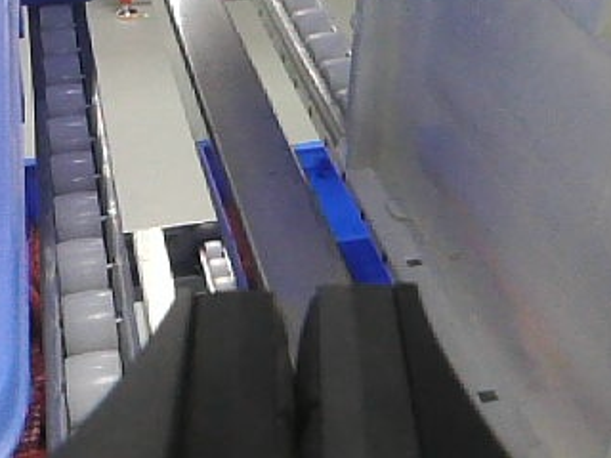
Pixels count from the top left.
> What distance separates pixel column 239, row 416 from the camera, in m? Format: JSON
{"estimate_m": 0.099}
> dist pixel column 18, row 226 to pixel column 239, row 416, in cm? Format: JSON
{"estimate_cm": 8.0}
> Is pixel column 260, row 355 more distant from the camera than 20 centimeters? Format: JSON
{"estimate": false}
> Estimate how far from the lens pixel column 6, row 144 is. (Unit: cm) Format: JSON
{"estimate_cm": 17.5}
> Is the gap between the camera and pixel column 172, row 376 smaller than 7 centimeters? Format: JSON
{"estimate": false}
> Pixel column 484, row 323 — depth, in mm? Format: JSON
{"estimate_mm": 344}
